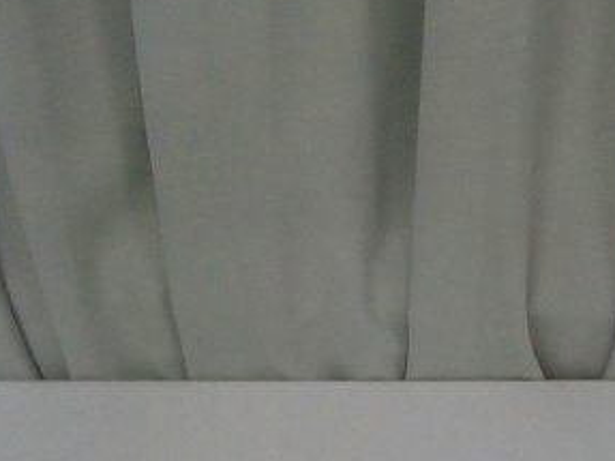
Along the camera's viewing axis, pixel (286, 3) is 40.1 cm out.
Along the camera's viewing axis, pixel (331, 266) is 47.9 cm out.
Along the camera's viewing axis, pixel (260, 20) is 40.1 cm out.
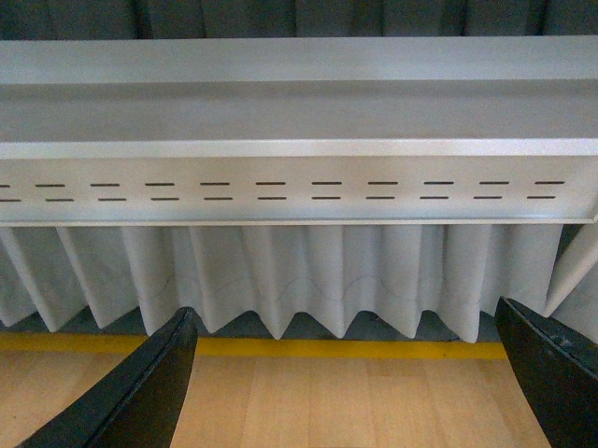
Along the camera's viewing axis, pixel (436, 300) is 72.2 cm out.
Along the camera's viewing axis, pixel (442, 385) is 72.4 cm out.
Along the camera's viewing axis, pixel (373, 433) is 65.6 cm out.
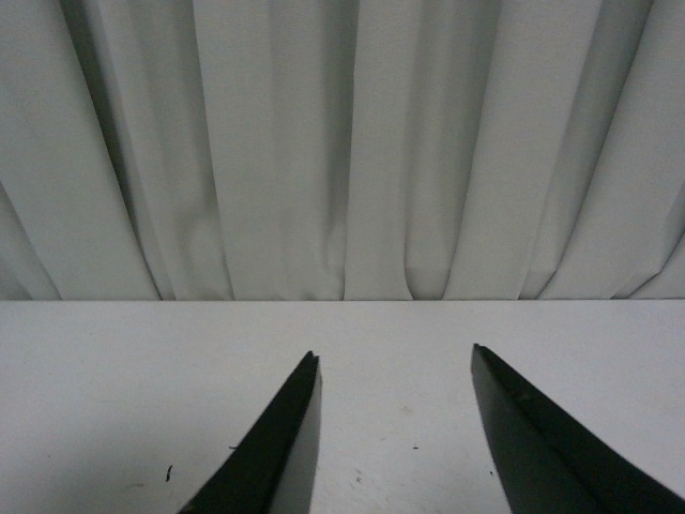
Along the camera's viewing axis, pixel (414, 171) is 42.5 cm out.
Along the camera's viewing axis, pixel (27, 26) is 34.4 cm out.
Along the camera's viewing axis, pixel (495, 373) is 8.5 cm out.
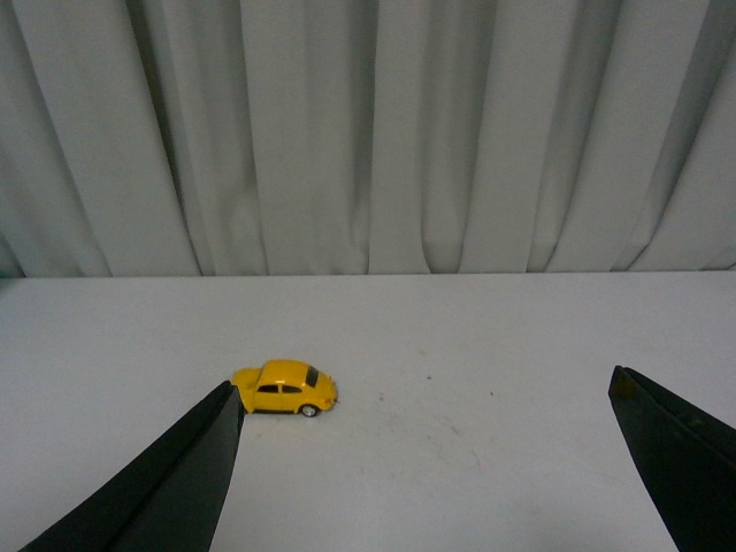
Along the camera's viewing axis, pixel (151, 447) is 8.1 cm out.
Along the camera's viewing axis, pixel (519, 497) is 35.0 cm out.
Along the camera's viewing axis, pixel (36, 441) is 39.4 cm out.
